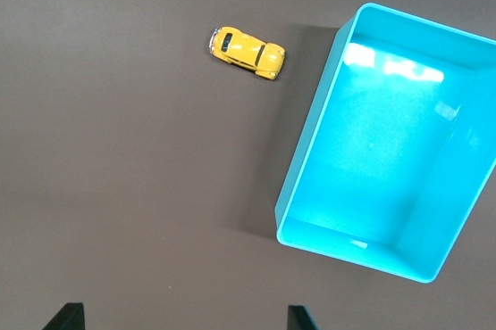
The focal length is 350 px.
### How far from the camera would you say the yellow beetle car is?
49.5 centimetres

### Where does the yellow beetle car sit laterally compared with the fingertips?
4.6 centimetres right

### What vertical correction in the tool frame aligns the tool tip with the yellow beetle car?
22.1 centimetres up

